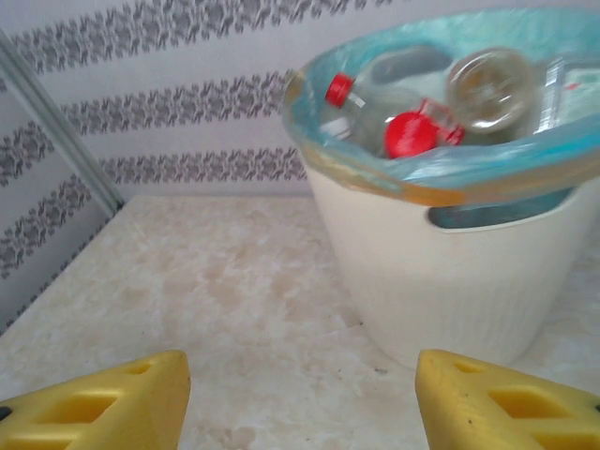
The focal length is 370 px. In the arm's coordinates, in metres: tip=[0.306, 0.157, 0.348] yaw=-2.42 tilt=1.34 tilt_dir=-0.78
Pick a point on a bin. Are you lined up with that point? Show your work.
Bin: pixel (441, 281)
Where the gripper would land if it went straight down: below the picture
Gap right in the picture ≈ 0.071 m
Gap up in the picture ≈ 0.138 m
Picture right, in the arm's axes = (cos(yaw), sin(yaw)) = (cos(-2.42), sin(-2.42)) = (-0.751, -0.661)
Picture up, in the arm's axes = (-sin(yaw), cos(yaw)) = (0.661, -0.751)
Move = gap right × picture right + gap up × picture up = 0.071 × (-0.751, -0.661) + 0.138 × (0.661, -0.751) = (0.038, -0.151) m
New position = tip + move = (0.306, 0.157) + (0.038, -0.151) = (0.344, 0.006) m
Length of the move = √(0.038² + (-0.151)²) = 0.156 m
Lined up (within 0.02 m)? 0.156 ≥ 0.02, so no
